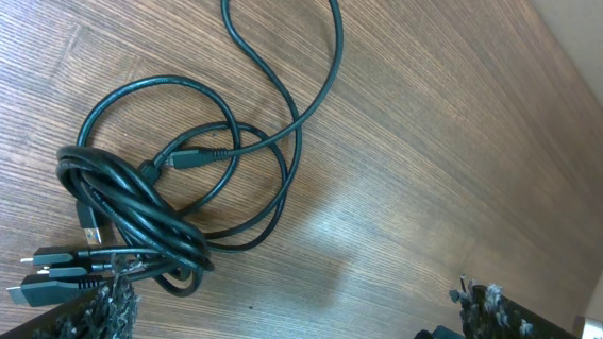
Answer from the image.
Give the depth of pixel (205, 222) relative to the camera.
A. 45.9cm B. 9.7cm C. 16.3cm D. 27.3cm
D. 27.3cm
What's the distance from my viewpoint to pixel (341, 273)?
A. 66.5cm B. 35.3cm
B. 35.3cm
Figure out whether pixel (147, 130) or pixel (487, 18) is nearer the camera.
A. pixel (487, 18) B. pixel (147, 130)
B. pixel (147, 130)
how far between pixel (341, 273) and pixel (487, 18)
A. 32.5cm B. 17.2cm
A. 32.5cm
